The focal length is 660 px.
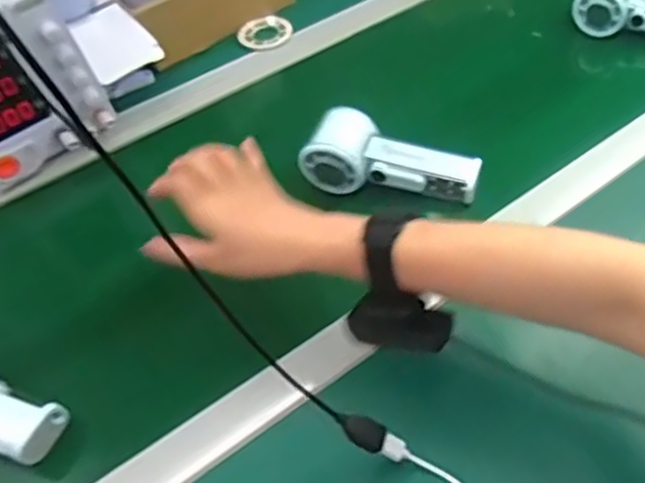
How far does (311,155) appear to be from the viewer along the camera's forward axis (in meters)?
0.60

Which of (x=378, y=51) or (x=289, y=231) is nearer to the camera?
(x=289, y=231)

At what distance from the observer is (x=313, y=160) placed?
1.977 feet

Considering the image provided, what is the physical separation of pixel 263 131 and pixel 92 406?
39.9 cm

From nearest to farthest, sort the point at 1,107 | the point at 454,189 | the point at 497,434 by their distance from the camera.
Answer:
the point at 497,434 → the point at 454,189 → the point at 1,107

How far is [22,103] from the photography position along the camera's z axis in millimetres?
653

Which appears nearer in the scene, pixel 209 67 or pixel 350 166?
pixel 350 166

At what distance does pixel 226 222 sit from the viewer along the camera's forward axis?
475mm

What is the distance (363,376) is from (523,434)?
116 millimetres

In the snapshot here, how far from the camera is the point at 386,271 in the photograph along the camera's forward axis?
42.3 cm

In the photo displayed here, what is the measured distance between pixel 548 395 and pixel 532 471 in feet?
0.17

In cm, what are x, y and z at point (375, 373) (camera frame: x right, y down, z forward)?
(3.8, 9.1, 46.1)

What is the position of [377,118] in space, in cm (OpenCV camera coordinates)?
(7.5, -16.1, 87.8)

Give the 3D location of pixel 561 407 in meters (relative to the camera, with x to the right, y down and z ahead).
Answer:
(0.158, 0.111, 0.417)

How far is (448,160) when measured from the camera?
1.926ft

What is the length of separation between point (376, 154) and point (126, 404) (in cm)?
48.9

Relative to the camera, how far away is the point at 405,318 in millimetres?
433

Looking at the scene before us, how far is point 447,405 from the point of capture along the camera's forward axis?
0.45m

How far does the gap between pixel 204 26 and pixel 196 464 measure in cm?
49.0

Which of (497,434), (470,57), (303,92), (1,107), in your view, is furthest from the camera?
(303,92)

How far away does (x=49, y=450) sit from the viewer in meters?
0.52

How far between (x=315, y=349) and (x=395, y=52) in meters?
0.48
